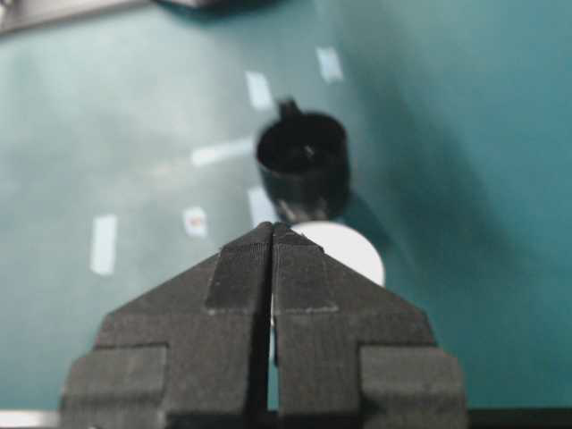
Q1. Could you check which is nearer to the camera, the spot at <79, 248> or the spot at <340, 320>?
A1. the spot at <340, 320>

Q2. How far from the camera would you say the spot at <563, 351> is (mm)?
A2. 367 millimeters

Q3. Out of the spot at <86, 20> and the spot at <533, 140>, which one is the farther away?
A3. the spot at <86, 20>

